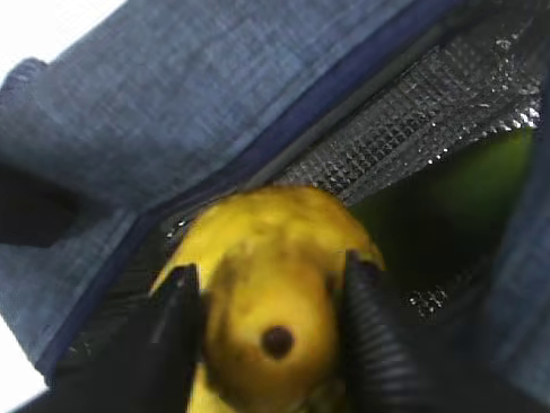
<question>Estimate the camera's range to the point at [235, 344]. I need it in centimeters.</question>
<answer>10.0 cm or so.</answer>
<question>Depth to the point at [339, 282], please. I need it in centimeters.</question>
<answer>11.7 cm from the camera.</answer>
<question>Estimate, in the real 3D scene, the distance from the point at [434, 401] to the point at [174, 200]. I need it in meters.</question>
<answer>About 0.096 m apart.</answer>
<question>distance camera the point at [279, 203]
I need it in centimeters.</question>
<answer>That's 12.6 cm.</answer>
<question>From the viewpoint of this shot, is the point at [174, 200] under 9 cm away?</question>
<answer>nope</answer>
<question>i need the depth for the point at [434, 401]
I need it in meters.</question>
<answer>Roughly 0.071 m from the viewpoint.</answer>
